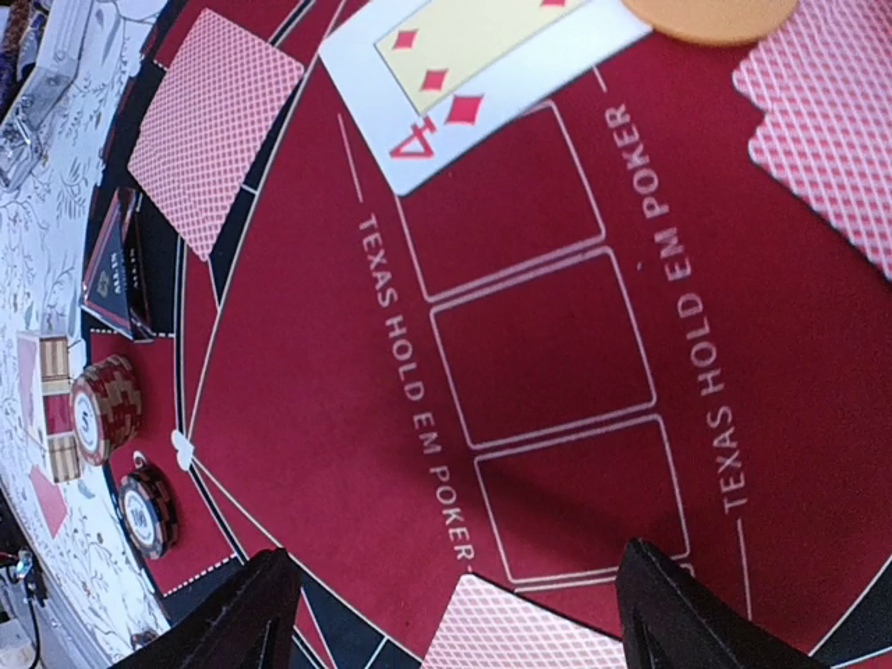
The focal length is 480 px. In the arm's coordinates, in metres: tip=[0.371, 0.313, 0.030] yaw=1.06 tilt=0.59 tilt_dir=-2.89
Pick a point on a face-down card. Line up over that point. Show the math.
Face-down card: pixel (209, 124)
Where the gripper would land: (488, 538)
Gap right in the picture ≈ -0.104 m
Gap up in the picture ≈ 0.130 m
Picture right, in the arm's axes = (cos(yaw), sin(yaw)) = (cos(1.06), sin(1.06)) = (0.489, 0.872)
Picture up, in the arm's axes = (-sin(yaw), cos(yaw)) = (-0.872, 0.489)
Move = gap right * picture right + gap up * picture up = -0.104 * (0.489, 0.872) + 0.130 * (-0.872, 0.489) = (-0.164, -0.027) m
Goal = tip + move = (0.371, 0.313) + (-0.164, -0.027) = (0.207, 0.286) m
Length of the move = sqrt((-0.164)^2 + (-0.027)^2) = 0.166 m
Lined up before the move (within 0.02 m)? 0.166 >= 0.02, so no
